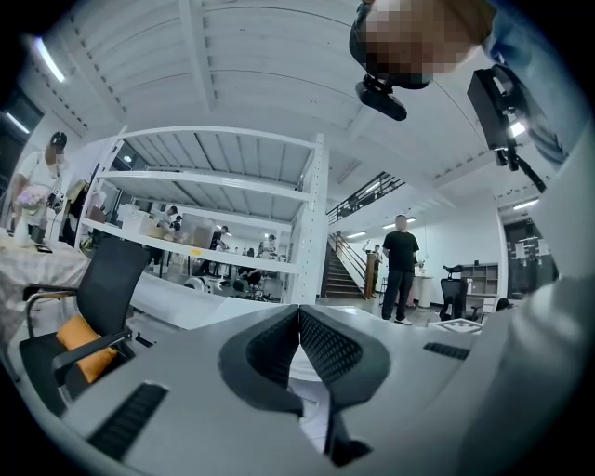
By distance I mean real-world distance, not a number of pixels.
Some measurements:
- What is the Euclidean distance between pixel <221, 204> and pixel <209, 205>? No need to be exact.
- Pixel <209, 205> lies at a distance from pixel <221, 204> of about 16 centimeters.
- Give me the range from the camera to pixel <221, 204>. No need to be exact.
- Looking through the camera, pixel <221, 204> is about 113 centimeters away.
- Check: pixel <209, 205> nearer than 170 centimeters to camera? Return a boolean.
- True
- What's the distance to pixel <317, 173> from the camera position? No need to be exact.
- In camera coordinates, pixel <317, 173> has a depth of 83 centimeters.
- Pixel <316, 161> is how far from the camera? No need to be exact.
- Measured from the camera, pixel <316, 161> is 85 centimeters away.
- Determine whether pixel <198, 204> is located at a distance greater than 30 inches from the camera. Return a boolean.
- True
